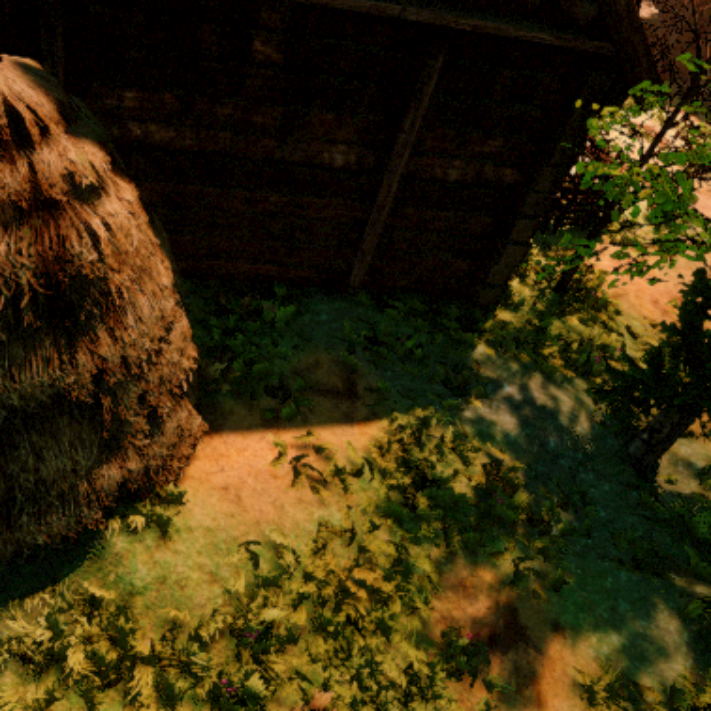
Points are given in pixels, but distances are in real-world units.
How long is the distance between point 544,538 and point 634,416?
2.91 m

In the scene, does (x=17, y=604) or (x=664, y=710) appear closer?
(x=17, y=604)

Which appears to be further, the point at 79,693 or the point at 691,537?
the point at 691,537

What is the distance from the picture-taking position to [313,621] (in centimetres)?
535

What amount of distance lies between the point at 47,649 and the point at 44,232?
10.1 ft

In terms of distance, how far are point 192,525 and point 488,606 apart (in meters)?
2.98

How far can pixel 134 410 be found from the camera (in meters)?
4.41

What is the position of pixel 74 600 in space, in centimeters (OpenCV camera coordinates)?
(-222, 194, 445)

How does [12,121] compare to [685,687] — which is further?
[685,687]

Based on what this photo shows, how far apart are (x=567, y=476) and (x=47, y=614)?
19.8 ft

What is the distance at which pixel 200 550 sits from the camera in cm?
497

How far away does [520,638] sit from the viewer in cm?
590

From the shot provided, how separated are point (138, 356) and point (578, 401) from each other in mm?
6373

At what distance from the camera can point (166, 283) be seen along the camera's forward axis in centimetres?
461

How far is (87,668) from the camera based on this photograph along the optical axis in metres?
4.23

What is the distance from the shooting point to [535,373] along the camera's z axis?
344 inches

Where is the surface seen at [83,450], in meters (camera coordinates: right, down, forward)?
(-2.03, 0.71, 4.20)

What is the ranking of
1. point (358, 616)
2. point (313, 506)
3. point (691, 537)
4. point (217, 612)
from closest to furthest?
point (217, 612) → point (358, 616) → point (313, 506) → point (691, 537)

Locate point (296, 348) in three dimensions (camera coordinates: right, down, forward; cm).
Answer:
(-78, -8, 745)

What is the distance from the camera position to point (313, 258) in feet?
27.5

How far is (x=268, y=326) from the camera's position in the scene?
25.1 ft

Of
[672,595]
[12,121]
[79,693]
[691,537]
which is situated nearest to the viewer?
[12,121]

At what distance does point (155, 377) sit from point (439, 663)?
139 inches
